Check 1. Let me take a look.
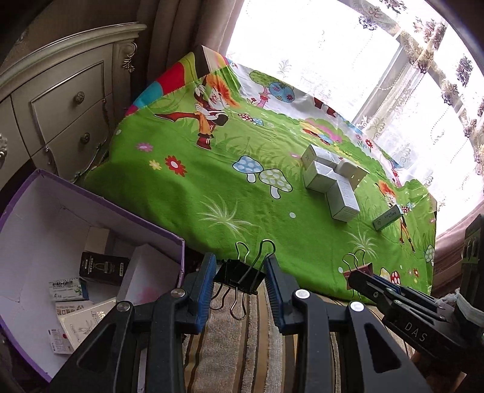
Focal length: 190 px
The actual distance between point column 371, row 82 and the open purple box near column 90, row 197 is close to 35.9 in.
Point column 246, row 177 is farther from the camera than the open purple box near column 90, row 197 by 3.7 in.
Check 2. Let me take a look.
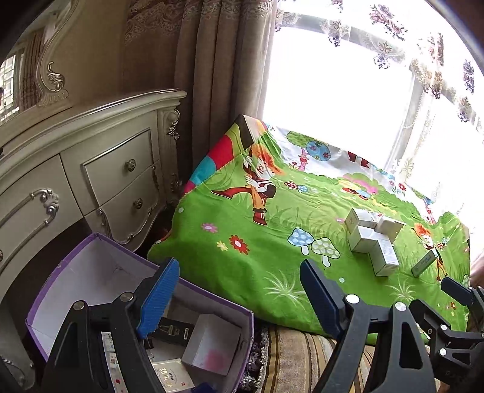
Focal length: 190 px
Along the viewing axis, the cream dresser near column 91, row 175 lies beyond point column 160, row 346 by 2.0 in.
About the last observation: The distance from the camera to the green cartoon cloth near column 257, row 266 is 10.1 in.
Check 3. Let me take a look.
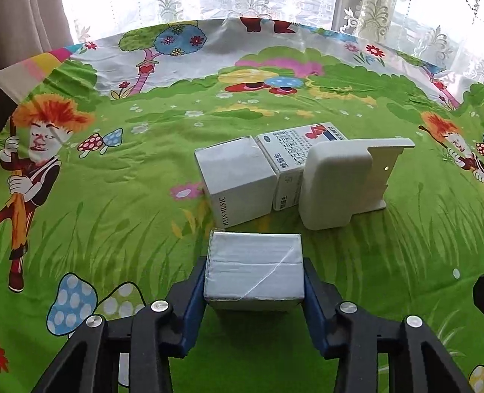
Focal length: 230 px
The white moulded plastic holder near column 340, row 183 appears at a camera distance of 4.8 in.
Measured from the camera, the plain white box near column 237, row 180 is 5.1 in away.
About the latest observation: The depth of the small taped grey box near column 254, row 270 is 3.9 in.
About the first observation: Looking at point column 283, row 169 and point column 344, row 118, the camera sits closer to point column 283, row 169.
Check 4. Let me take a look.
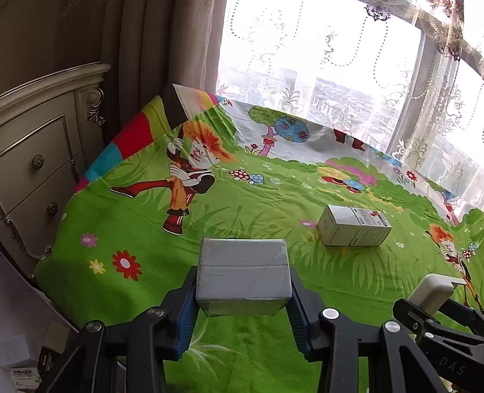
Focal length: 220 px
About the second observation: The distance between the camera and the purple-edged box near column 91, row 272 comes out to 10.1 in.
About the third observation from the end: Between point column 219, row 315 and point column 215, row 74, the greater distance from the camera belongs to point column 215, row 74.
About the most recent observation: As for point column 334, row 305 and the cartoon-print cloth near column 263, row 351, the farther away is point column 334, row 305.
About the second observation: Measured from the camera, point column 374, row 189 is 20.8 in away.
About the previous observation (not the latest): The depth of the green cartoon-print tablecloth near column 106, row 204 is 6.7 in.
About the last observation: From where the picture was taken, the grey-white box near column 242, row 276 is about 3.7 in away.
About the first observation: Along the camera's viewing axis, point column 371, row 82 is 18.6 in out.
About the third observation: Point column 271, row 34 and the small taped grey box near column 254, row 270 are 17.0 in apart.
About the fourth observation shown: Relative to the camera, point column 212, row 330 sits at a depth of 6.5 in.
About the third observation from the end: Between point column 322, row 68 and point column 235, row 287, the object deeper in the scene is point column 322, row 68.
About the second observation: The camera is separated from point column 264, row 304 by 8.4 in.
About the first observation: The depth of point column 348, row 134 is 22.2 in.
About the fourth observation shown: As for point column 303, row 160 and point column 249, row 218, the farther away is point column 303, row 160.
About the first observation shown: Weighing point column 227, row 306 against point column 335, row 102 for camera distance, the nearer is point column 227, row 306.
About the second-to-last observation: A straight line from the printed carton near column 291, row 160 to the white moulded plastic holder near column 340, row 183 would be 1.4 in long.
